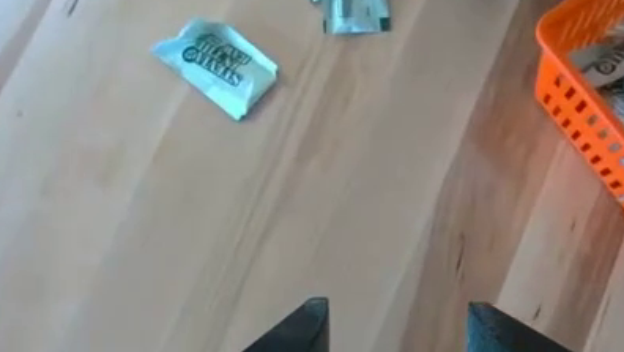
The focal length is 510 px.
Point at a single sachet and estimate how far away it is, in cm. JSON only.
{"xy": [216, 67], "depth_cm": 25.3}
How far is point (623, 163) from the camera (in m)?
0.21
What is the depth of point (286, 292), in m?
0.24
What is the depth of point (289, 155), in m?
0.25
